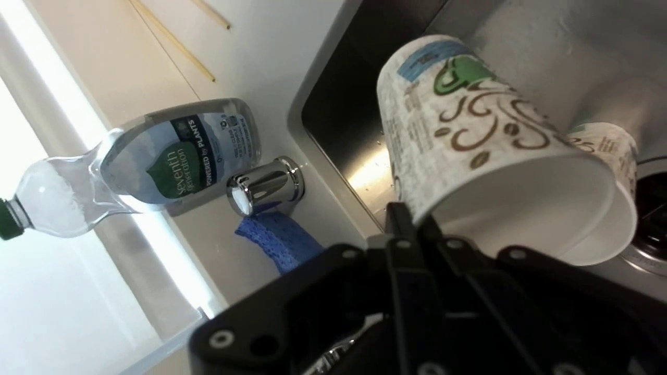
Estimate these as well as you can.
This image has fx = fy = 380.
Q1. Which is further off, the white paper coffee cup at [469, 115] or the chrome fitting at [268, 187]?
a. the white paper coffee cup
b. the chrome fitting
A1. b

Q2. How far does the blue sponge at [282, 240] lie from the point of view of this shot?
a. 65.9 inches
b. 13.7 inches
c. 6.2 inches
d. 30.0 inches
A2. b

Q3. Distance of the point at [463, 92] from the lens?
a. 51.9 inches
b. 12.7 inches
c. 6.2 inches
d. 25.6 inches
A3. c

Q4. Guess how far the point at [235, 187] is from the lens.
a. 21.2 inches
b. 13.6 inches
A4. b

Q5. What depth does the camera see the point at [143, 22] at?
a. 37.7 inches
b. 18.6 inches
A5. b

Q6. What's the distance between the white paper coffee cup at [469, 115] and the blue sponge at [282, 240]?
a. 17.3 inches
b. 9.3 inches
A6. b

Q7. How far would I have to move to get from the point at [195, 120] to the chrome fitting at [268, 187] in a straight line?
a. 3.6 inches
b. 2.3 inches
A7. a

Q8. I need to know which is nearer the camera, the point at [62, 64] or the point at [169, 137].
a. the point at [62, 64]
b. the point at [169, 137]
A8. b

